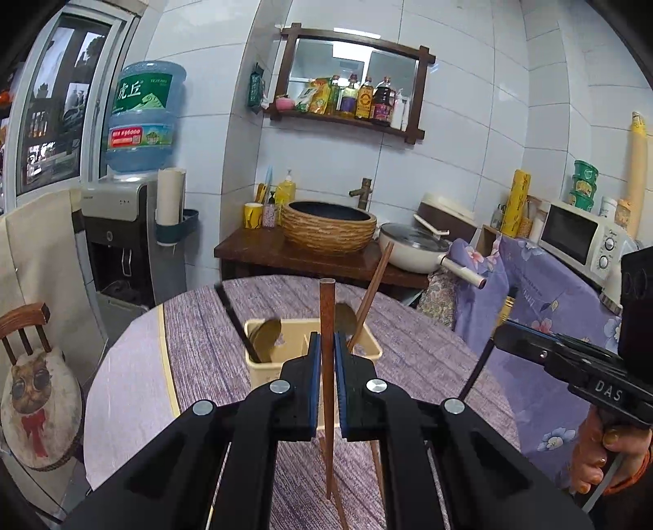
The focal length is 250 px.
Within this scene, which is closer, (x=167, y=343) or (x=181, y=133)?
(x=167, y=343)

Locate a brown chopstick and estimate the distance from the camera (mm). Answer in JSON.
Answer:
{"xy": [327, 347], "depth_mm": 117}

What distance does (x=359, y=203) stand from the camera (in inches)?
44.60

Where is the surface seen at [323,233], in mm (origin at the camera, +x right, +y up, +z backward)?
(-11, 137, -840)

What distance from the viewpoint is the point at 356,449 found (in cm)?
28.4

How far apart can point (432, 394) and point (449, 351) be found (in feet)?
0.506

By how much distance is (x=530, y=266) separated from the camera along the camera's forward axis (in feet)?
2.728

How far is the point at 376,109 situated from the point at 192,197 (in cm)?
85.2

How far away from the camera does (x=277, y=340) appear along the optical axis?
287 millimetres

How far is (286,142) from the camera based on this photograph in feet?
3.573

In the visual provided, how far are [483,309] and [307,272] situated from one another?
693 mm

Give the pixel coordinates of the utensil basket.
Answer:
(367, 351)

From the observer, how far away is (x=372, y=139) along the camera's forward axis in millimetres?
1078

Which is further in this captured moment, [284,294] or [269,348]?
[284,294]

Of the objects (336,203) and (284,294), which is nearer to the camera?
(284,294)

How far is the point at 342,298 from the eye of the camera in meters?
0.654

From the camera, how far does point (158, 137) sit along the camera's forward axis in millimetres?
569

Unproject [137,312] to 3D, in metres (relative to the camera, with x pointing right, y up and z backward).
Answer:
(-0.659, -0.134, -0.681)

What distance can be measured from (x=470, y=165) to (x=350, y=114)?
69.7cm
